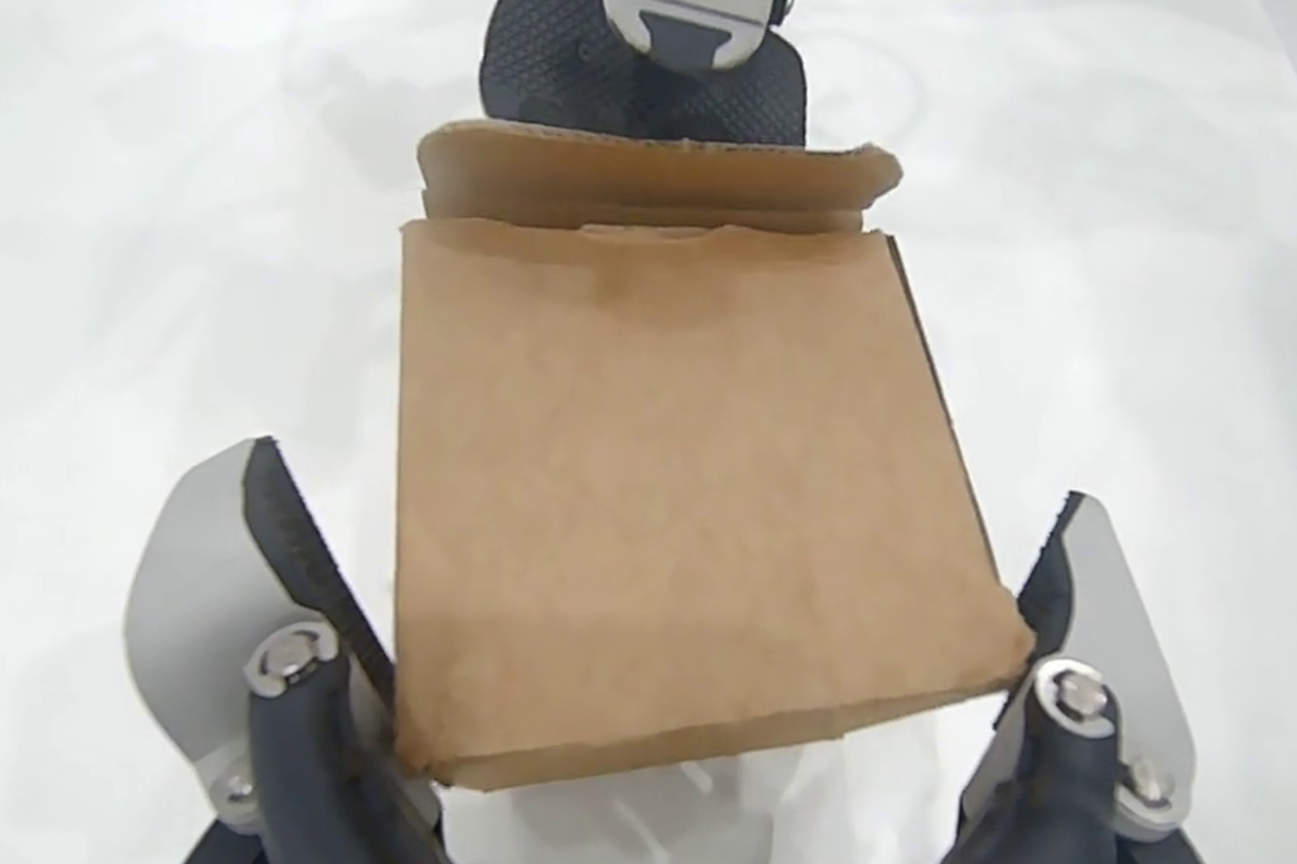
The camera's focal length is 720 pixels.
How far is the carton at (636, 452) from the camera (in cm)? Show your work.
True size: about 7.8 cm
Endpoints: (398, 458), (958, 444)
Size in pixels = sqrt((958 - 398)^2 + (458 - 444)^2) = 560 px
Distance from the camera = focal length * true size / size in pixels = 720 * 7.8 / 560 = 10.0 cm
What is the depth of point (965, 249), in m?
0.245
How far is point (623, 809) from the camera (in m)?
0.150
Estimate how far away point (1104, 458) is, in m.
0.213
